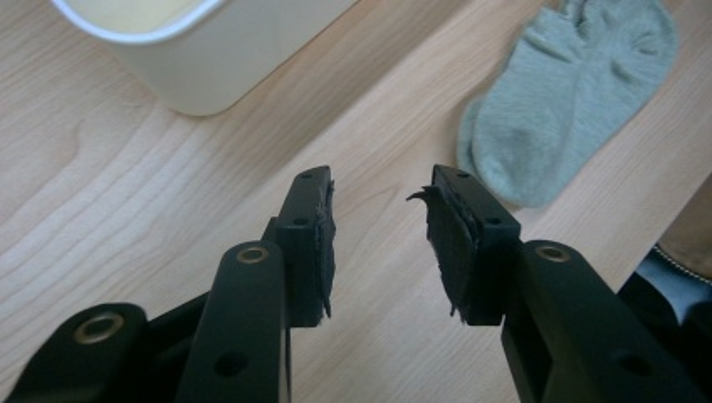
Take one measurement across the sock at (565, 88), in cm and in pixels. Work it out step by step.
True size ≈ 7.7 cm
Opposite edges: (517, 42), (612, 134)
Apparent size = √((612 - 517)² + (134 - 42)²) = 132 px
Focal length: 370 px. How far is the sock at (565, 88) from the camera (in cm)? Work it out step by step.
Distance from the camera = focal length × true size / apparent size = 370 × 7.7 / 132 = 21.6 cm
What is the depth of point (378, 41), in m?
0.21
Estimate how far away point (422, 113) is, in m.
0.20
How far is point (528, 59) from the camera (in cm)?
20.0
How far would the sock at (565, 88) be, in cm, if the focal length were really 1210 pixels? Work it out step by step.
Distance from the camera = focal length × true size / apparent size = 1210 × 7.7 / 132 = 70.6 cm
